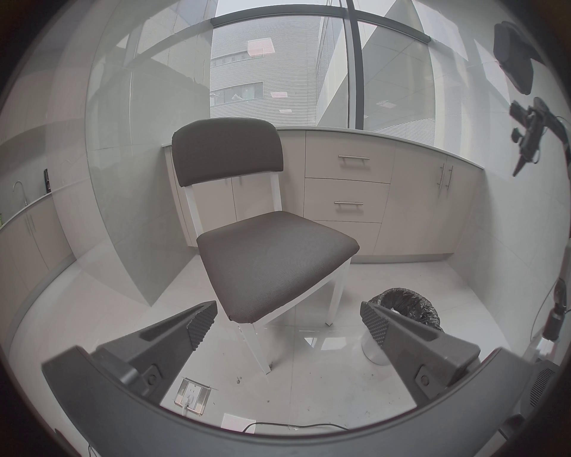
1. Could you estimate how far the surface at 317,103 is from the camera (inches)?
36.2 inches
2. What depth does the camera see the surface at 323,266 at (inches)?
12.5 inches
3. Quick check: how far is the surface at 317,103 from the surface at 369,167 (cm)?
70.3 centimeters
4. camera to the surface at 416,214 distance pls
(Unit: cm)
72.7 centimeters
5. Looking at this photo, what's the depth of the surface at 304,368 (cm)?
44.2 centimeters
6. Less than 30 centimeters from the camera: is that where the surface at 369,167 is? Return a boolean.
false
